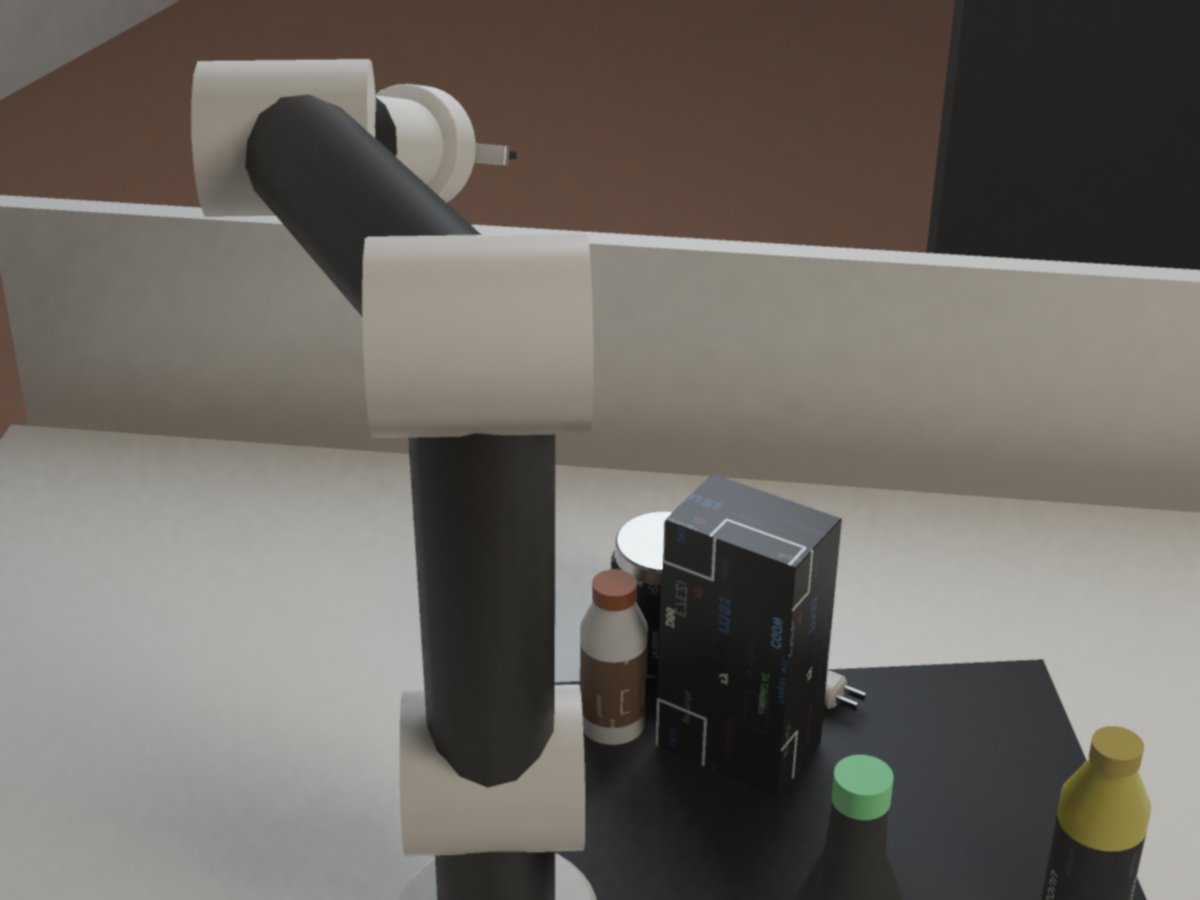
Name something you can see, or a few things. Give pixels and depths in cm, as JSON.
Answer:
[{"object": "bottle", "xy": [613, 660], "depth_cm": 130.6}]

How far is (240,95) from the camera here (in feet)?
3.70

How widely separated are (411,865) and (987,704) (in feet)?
1.41

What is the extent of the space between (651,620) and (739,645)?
0.13m

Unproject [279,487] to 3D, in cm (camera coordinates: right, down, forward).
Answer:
(-26.7, 3.1, 161.0)

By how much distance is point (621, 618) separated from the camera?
1.30 metres

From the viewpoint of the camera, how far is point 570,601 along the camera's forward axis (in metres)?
1.48

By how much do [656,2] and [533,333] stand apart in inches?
170.39

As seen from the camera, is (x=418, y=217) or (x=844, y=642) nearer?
(x=418, y=217)

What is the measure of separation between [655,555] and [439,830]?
0.35 metres

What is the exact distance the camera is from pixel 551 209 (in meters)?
4.01

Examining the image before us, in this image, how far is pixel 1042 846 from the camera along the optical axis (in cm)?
126.8

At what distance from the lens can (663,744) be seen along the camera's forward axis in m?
1.34

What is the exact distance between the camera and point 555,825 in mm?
1072

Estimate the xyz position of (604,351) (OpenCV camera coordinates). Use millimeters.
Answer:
(4, -84, 1641)

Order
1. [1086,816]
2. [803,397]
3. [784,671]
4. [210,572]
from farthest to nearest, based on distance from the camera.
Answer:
[803,397]
[210,572]
[784,671]
[1086,816]

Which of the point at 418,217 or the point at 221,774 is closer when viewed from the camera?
the point at 418,217

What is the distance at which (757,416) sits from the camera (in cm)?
165.8
